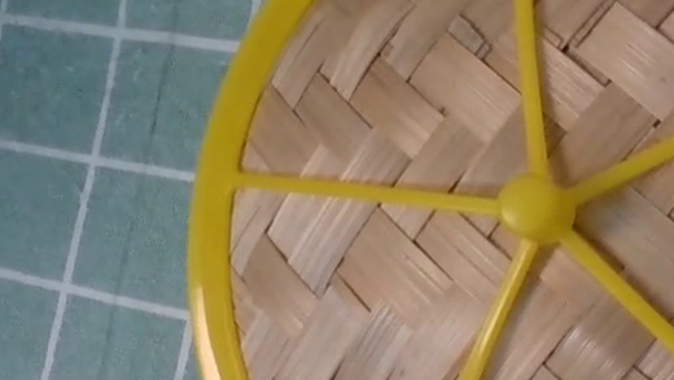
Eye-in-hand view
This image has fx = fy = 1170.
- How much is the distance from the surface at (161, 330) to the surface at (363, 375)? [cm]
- 8.6 cm
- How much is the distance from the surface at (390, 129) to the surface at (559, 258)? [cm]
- 5.7 cm
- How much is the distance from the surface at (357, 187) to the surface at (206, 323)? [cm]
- 6.0 cm
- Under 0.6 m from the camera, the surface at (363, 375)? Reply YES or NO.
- YES
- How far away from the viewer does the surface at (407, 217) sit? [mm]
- 275 mm
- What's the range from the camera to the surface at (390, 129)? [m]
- 0.284 m
